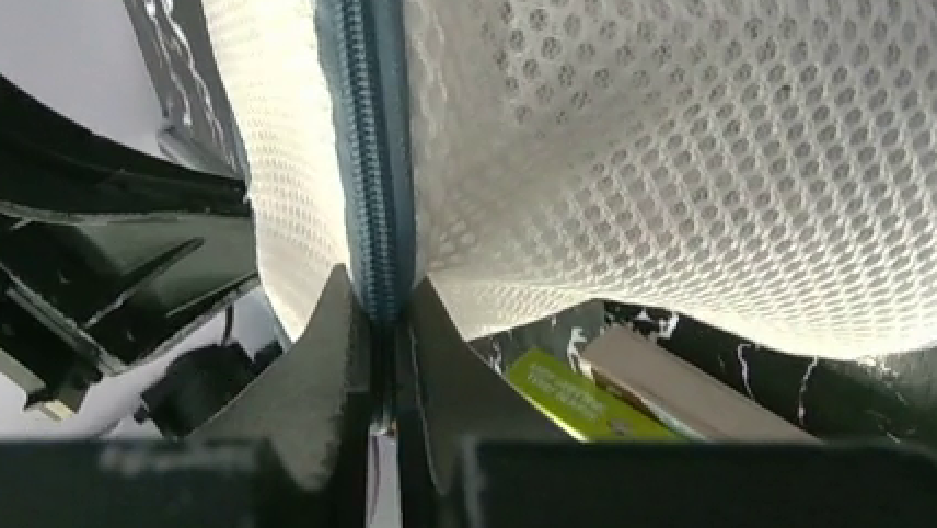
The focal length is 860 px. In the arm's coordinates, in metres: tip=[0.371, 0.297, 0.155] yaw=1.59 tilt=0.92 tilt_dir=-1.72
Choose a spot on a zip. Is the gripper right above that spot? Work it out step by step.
Zip: at (351, 3)
Where the gripper would land: (839, 1)
Gap right in the image ≈ 0.002 m
Gap up in the image ≈ 0.058 m
Image right, in the arm's axes = (cos(yaw), sin(yaw)) = (cos(1.59), sin(1.59)) = (-0.019, 1.000)
Image up, in the arm's axes = (-sin(yaw), cos(yaw)) = (-1.000, -0.019)
Move = gap right × image right + gap up × image up = 0.002 × (-0.019, 1.000) + 0.058 × (-1.000, -0.019) = (-0.058, 0.001) m
Target = tip + move = (0.371, 0.297) + (-0.058, 0.001) = (0.313, 0.298) m
Distance to move = √((-0.058)² + 0.001²) = 0.058 m
Lined up (within 0.02 m)? 0.058 ≥ 0.02, so no
